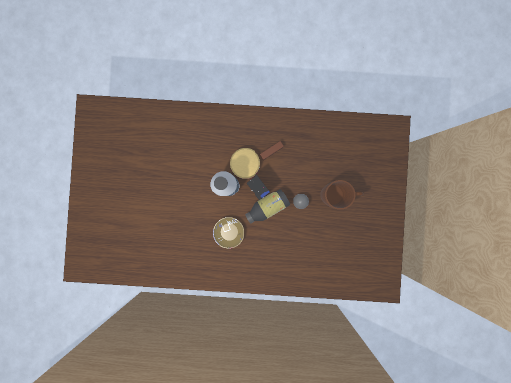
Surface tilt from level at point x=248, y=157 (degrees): 0°
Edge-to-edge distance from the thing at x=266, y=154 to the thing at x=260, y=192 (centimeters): 5.0 cm
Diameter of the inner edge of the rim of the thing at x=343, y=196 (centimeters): 7.1 cm
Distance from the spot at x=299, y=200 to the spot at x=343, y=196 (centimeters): 13.1 cm
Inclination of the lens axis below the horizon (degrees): 89°
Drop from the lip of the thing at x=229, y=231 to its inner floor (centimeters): 2.0 cm
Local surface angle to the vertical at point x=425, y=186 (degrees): 0°
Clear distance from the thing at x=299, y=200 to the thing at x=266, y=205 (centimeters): 1.1 cm
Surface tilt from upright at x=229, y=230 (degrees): 90°
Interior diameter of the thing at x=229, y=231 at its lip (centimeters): 8.3 cm
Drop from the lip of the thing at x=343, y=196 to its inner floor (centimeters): 8.4 cm
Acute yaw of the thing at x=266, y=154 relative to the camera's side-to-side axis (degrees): 33°
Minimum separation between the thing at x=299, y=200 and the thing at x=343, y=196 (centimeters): 3.6 cm
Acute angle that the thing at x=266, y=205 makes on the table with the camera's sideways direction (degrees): 30°
